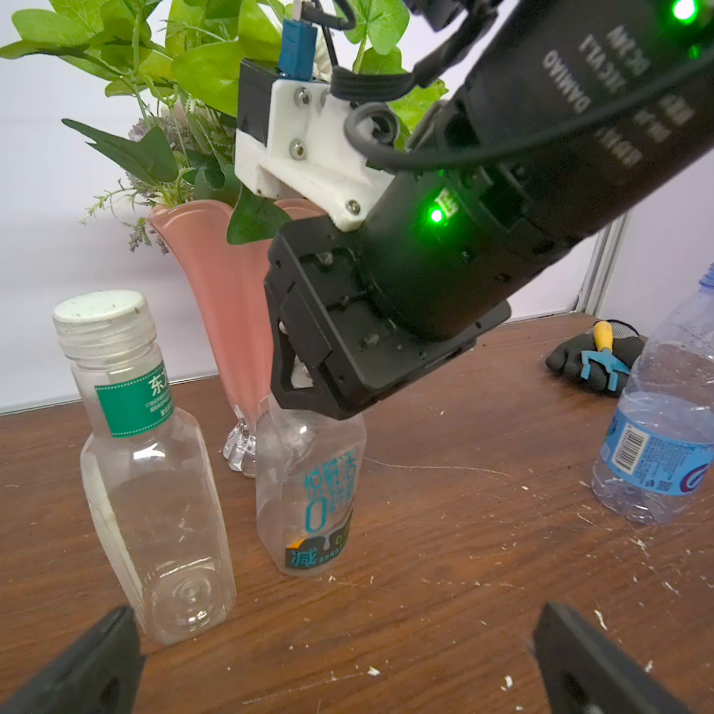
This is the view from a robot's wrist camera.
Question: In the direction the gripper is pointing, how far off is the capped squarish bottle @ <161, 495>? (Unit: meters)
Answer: 0.10 m

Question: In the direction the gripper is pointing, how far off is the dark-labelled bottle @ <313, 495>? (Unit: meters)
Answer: 0.15 m

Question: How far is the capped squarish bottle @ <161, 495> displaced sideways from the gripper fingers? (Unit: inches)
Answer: 4 in left

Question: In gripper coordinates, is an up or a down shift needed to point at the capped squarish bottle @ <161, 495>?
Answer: down

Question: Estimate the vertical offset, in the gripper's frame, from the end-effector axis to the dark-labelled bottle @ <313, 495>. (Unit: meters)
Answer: 0.09 m down

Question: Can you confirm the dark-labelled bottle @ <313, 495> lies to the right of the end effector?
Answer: no

